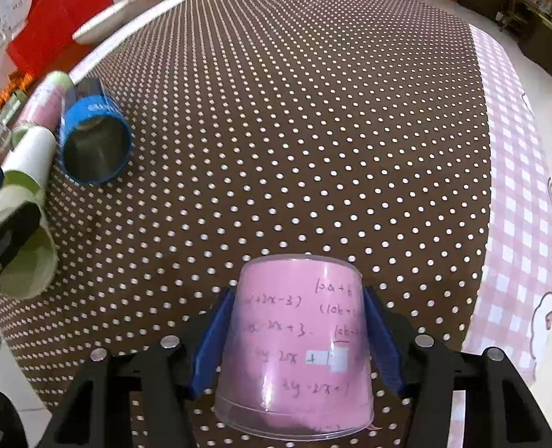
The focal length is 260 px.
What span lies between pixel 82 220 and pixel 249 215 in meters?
0.158

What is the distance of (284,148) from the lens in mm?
184

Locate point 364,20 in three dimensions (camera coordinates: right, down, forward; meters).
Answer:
(0.120, -0.297, 0.268)

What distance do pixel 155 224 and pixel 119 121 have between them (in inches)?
3.46

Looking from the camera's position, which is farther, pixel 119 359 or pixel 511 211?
pixel 511 211

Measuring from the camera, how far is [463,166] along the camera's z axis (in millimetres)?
163

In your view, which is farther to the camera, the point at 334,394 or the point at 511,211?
the point at 511,211

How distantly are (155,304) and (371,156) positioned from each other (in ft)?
0.597

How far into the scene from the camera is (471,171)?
0.160 metres

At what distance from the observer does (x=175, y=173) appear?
0.187 metres

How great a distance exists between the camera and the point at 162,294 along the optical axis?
0.499 ft

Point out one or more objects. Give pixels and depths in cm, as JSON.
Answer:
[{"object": "pink cup", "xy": [301, 345], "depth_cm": 8.0}, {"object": "dotted tablecloth", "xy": [296, 137], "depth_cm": 18.7}]

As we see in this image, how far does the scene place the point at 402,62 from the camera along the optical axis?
0.722 feet

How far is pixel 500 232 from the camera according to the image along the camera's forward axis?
0.459 ft

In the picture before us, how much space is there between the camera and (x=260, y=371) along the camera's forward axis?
79 mm

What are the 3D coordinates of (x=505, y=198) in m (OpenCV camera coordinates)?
(0.188, -0.022, 0.149)

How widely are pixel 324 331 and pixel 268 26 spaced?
358 mm

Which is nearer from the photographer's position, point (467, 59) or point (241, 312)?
point (241, 312)
